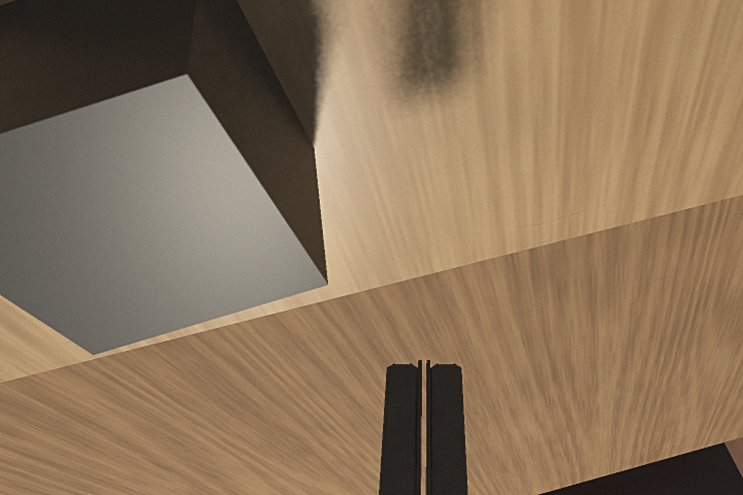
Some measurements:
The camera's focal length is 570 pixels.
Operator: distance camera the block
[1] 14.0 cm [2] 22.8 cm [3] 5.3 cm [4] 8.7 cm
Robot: 4
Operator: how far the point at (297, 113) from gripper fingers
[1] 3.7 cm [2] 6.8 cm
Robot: 2
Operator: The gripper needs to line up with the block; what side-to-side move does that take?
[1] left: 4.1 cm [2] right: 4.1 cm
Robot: 1
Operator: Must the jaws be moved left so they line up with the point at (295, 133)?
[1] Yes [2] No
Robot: 1
